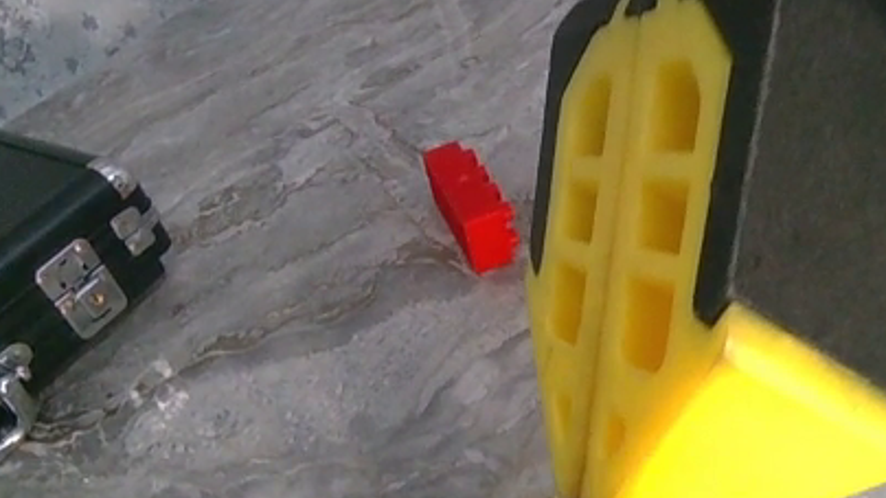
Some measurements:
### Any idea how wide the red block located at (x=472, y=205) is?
The red block located at (x=472, y=205) measures 27 millimetres across.

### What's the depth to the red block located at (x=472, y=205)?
Relative to the camera, the red block located at (x=472, y=205) sits at a depth of 389 millimetres.

